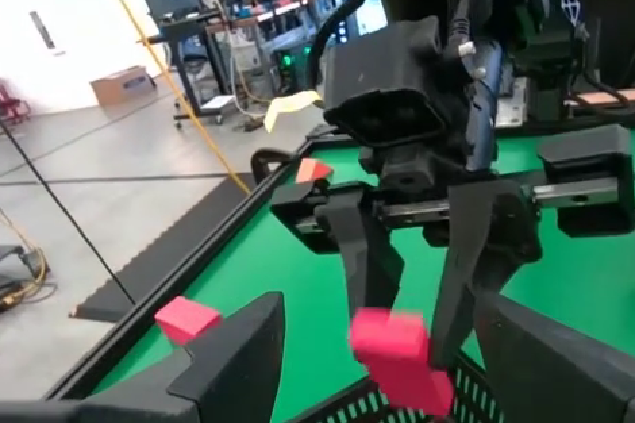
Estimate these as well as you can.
[request] how much do i slide the jaws over and up or down so they're lined up on the held block at <393, 352>
[reply] Right: 0.012 meters, then down: 0.050 meters
[request] What is the remaining forward travel for the fingers to reach the held block at <393, 352>?
[reply] 0.058 meters
